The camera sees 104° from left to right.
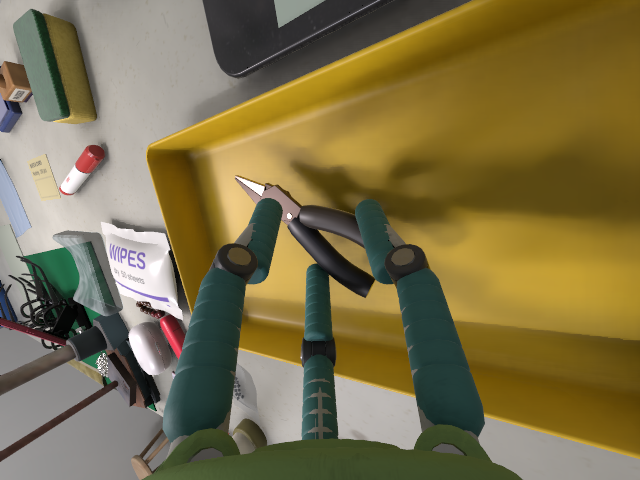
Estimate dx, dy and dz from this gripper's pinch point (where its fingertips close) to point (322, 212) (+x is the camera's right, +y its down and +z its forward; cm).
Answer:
(0.2, -1.8, 0.9)

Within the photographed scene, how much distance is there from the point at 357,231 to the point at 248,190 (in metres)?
0.079

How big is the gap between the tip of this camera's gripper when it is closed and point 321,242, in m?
0.016

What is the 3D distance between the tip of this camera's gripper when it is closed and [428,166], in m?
0.073

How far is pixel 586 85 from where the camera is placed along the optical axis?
3.93 inches

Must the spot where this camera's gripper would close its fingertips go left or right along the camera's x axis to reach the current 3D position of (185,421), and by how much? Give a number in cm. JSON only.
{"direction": "left", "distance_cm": 2.6}

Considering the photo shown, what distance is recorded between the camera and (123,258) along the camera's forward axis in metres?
0.299

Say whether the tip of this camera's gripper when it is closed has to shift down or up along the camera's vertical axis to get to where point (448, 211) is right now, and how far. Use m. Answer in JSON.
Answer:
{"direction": "up", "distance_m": 0.018}

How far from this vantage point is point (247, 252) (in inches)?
3.40

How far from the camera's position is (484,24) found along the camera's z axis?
0.094 metres

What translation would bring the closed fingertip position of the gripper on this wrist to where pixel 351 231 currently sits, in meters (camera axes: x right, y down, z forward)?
(0.017, -0.007, 0.003)

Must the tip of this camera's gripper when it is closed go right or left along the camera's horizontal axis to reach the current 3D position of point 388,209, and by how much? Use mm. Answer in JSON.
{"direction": "right", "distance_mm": 42}

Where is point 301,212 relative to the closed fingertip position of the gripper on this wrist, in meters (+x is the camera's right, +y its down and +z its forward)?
(-0.010, -0.019, 0.015)

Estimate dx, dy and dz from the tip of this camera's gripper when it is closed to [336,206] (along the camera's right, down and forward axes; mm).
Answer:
(12, -25, 37)

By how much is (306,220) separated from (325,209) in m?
0.013

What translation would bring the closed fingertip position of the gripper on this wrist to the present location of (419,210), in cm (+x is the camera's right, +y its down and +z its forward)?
(5.8, -2.0, 1.3)

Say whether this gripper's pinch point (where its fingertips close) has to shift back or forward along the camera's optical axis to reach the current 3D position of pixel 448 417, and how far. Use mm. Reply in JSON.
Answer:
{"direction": "back", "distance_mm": 78}

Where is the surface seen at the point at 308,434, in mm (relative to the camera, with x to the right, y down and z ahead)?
(-4, 70, 89)

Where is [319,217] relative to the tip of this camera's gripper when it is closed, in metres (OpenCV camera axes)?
(0.000, -0.015, 0.010)
